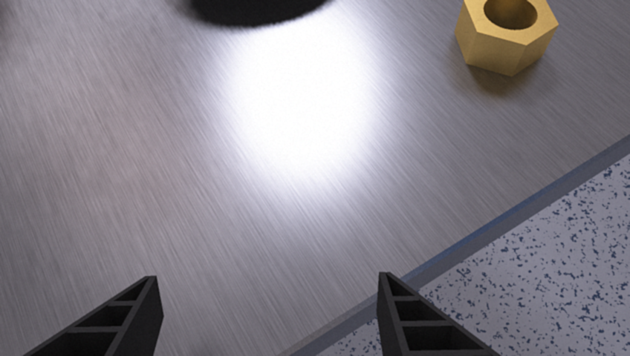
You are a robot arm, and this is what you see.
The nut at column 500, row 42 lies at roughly 9 inches from the camera.
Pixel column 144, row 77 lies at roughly 10 inches from the camera.
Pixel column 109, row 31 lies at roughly 10 inches from the camera.
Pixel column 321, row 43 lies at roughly 10 inches from the camera.
